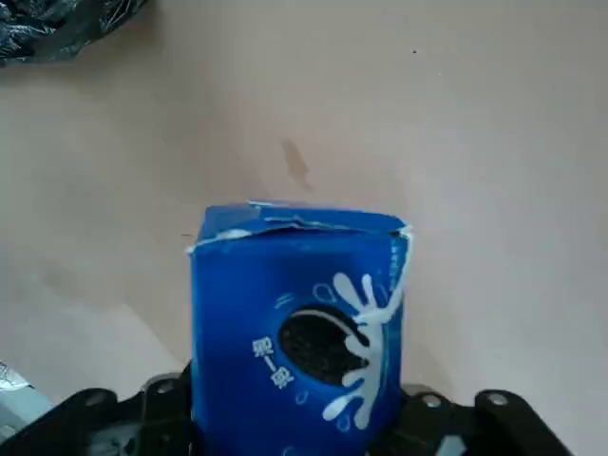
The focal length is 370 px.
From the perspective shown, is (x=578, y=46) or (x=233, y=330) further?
(x=578, y=46)

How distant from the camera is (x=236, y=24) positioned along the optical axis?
417mm

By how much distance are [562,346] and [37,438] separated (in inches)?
29.28

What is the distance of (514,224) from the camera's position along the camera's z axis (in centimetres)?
51.5

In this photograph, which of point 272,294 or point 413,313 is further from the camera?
point 413,313

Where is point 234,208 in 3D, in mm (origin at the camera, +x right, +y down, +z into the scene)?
(-19, -6, 97)

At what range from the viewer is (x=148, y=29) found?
0.425m

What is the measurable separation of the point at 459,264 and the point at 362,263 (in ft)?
1.704

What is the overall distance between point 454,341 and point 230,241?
2.094 feet

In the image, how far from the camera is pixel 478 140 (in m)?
0.461

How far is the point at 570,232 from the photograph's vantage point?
515 mm

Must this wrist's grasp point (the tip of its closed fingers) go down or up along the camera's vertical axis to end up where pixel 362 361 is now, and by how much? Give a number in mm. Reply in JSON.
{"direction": "up", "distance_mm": 20}

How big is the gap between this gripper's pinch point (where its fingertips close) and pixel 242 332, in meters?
0.077

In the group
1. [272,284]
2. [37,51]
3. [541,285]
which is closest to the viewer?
[272,284]

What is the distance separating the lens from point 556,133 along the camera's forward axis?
0.451 metres

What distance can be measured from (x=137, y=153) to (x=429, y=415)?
507mm

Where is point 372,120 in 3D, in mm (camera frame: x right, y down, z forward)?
(84, -141, 459)

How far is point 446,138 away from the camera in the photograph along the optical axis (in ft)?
1.519

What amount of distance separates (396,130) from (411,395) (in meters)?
0.408

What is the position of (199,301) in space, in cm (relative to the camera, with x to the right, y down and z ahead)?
(-2.4, 1.5, 8.3)

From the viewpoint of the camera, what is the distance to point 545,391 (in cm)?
67.5

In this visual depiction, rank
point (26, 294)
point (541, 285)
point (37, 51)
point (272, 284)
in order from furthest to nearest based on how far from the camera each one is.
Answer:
point (26, 294) → point (541, 285) → point (37, 51) → point (272, 284)

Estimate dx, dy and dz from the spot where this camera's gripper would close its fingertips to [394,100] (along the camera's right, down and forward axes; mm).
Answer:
(116, -212, 290)

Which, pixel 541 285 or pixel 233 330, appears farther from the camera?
pixel 541 285

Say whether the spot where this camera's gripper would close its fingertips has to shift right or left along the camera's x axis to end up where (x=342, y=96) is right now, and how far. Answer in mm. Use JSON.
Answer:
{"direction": "right", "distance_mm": 53}

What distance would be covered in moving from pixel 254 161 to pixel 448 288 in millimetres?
355

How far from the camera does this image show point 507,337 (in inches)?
24.30
